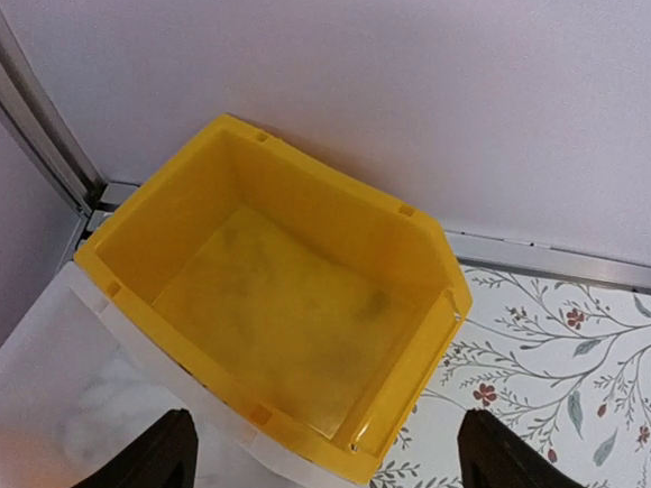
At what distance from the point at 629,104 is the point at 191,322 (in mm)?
287

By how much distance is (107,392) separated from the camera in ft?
0.68

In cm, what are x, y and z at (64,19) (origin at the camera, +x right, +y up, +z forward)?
(-15.0, 12.8, 15.7)

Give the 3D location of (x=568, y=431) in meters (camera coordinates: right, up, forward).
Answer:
(0.159, -0.124, 0.196)

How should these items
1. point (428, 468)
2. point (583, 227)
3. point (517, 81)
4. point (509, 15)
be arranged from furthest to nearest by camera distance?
point (583, 227) → point (428, 468) → point (517, 81) → point (509, 15)

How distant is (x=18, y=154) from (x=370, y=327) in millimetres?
294

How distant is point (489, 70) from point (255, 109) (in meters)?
0.13

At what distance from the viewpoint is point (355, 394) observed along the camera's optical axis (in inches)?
8.38

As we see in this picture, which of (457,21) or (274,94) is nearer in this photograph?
(457,21)

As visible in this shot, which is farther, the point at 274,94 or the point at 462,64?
the point at 274,94

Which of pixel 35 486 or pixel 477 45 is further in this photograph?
pixel 35 486

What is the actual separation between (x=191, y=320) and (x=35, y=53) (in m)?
0.21

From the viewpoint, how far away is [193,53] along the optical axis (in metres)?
0.18

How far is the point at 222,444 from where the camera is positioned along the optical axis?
196 millimetres

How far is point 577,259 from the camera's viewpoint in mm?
271

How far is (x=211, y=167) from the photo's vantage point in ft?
0.71

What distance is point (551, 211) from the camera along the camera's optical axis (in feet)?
0.79

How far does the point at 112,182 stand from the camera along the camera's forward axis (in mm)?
304

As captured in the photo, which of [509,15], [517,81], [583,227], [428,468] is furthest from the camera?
[583,227]

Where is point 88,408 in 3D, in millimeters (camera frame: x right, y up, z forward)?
(-155, -108, 201)

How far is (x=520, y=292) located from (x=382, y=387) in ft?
0.44

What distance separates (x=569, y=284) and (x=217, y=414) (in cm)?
25.2

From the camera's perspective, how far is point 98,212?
290 millimetres
